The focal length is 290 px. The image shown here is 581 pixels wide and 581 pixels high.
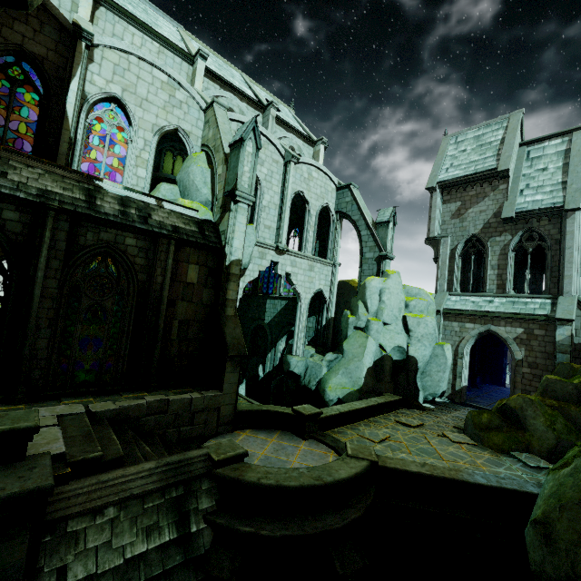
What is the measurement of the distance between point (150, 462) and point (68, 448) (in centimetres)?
170

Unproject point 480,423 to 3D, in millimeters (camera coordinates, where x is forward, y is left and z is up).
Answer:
(13461, -8813, -6163)

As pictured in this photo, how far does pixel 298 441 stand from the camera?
36.9 ft

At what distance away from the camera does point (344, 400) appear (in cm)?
1686

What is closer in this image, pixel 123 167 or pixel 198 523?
pixel 198 523

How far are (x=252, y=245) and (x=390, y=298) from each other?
944 centimetres

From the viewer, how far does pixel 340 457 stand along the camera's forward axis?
8.52 meters

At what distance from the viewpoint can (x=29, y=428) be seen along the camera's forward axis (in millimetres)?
5129

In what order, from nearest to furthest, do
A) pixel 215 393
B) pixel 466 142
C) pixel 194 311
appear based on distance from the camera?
1. pixel 215 393
2. pixel 194 311
3. pixel 466 142

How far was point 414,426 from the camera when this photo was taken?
1398cm

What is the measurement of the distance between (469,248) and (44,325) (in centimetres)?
2419

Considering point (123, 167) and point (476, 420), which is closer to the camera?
point (476, 420)

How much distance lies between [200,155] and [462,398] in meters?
22.1

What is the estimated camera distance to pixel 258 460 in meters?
9.53

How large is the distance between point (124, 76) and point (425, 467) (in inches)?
779

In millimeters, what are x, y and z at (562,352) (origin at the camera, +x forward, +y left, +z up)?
(15984, -14960, -3422)

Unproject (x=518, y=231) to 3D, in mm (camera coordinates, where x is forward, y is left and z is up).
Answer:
(19000, -14933, 3830)

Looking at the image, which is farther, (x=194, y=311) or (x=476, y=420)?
(x=476, y=420)

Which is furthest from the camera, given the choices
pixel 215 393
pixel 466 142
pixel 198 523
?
pixel 466 142

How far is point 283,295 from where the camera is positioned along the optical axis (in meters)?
27.9

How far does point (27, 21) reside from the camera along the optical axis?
11.2m

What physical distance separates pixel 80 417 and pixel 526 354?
21912 mm

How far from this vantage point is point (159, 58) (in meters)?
17.6
